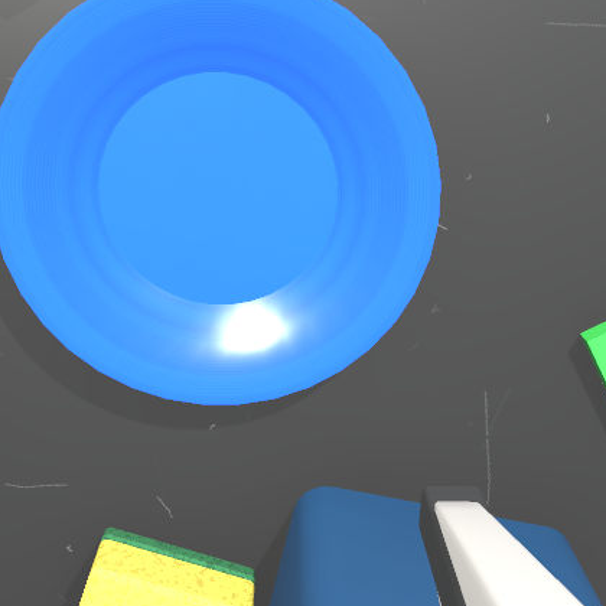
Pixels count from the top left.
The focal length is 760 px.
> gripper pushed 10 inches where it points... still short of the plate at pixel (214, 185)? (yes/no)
No
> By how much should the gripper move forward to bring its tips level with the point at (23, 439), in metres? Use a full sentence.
Only counting the approach direction, the point at (23, 439) is forward of the fingertip plane by 0.158 metres.
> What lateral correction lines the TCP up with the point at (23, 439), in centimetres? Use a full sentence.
The left/right displacement of the point at (23, 439) relative to the tool tip is 8.1 centimetres left.
